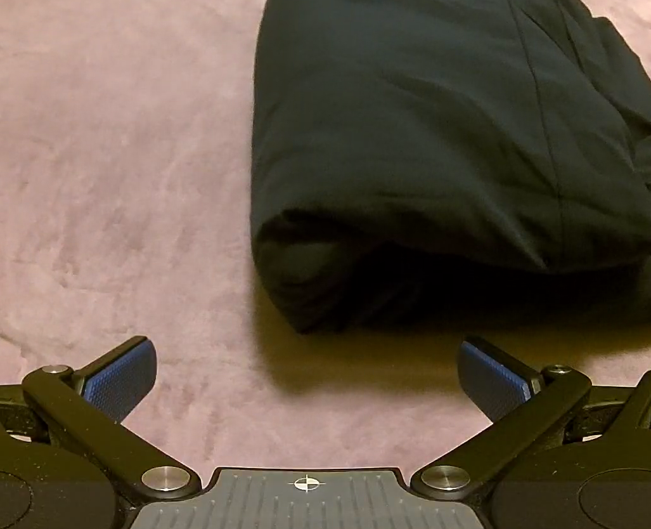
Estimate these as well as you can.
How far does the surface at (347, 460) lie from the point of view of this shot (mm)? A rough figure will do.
The surface at (347, 460) sits about 227 mm away.
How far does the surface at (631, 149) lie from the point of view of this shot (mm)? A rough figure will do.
The surface at (631, 149) sits about 180 mm away.
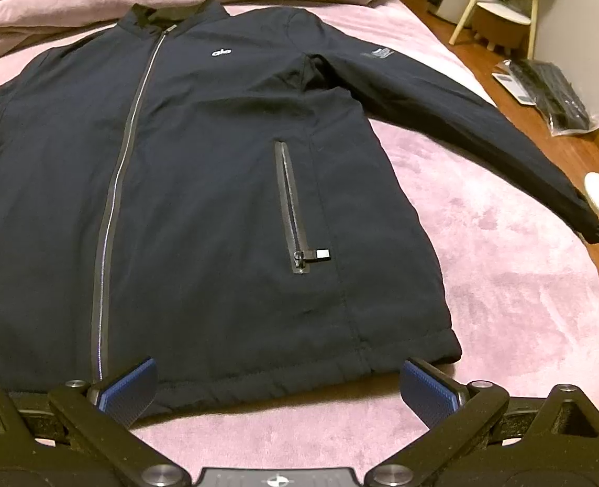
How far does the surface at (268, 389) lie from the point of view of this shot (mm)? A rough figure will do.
The surface at (268, 389) sits about 303 mm away.
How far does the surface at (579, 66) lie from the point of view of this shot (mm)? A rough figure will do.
The surface at (579, 66) sits about 1481 mm away.
